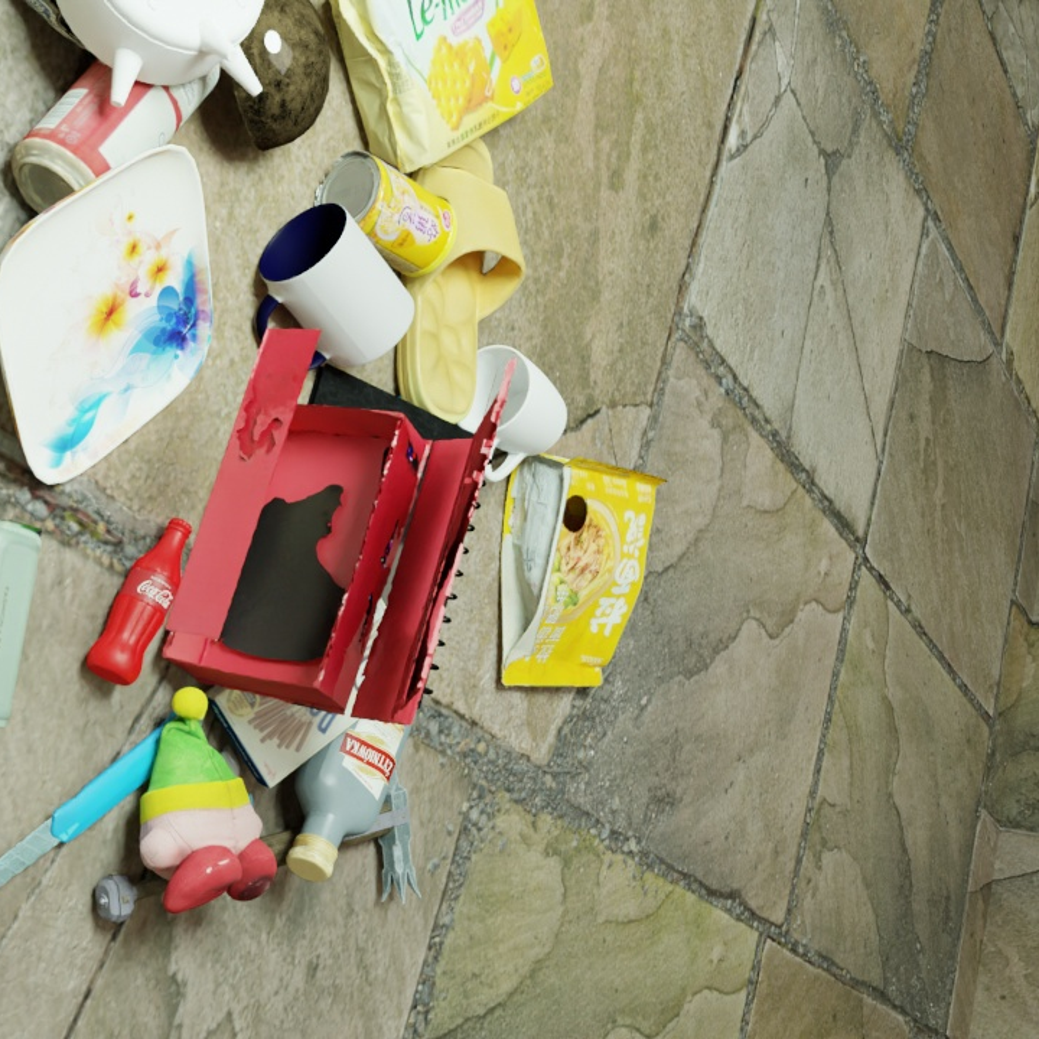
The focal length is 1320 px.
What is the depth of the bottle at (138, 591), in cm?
89.2
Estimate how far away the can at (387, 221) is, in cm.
104.9
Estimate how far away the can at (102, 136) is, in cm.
84.9
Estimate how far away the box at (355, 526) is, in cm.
86.9
